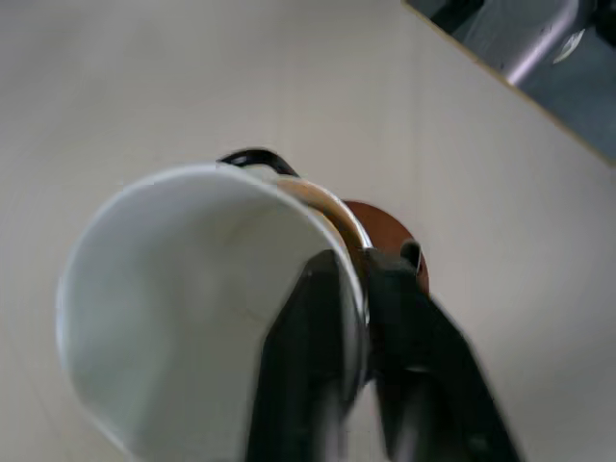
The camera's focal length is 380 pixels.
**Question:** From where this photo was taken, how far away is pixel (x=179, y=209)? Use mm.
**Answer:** around 91 millimetres

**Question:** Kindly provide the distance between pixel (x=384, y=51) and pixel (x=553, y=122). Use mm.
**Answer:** around 108 millimetres

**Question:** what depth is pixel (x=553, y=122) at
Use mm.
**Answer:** around 210 millimetres

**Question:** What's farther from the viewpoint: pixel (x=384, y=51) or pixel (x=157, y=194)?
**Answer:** pixel (x=384, y=51)

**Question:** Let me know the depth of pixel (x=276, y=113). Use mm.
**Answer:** around 251 millimetres

